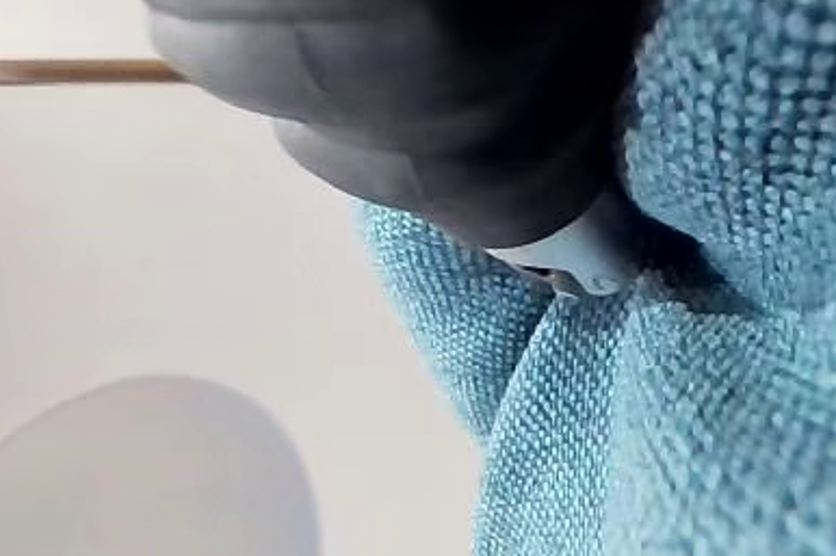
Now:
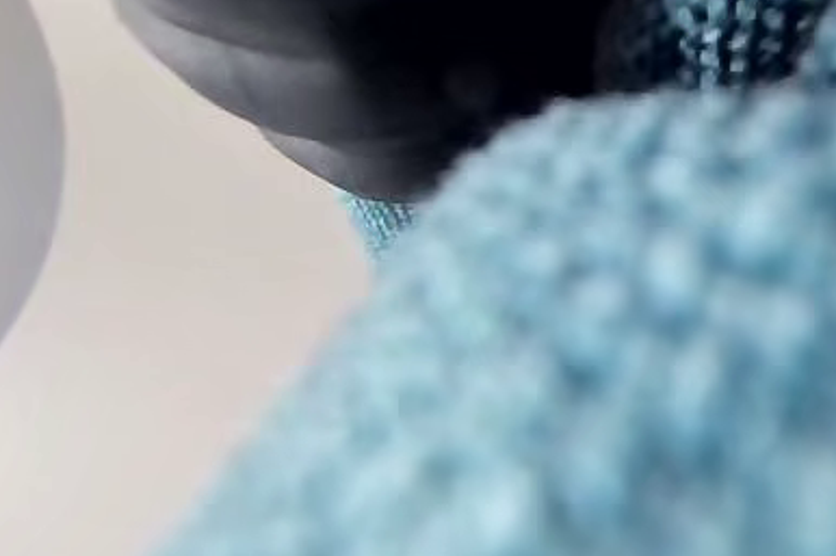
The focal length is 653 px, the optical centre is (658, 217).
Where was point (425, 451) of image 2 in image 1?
out of view
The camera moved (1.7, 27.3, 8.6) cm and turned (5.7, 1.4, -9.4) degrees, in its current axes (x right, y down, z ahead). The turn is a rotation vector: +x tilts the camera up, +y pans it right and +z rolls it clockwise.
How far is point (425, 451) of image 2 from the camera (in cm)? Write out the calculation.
Same point in image 1: out of view, so can't triangulate
Depth by eye ≈ 3.6 cm
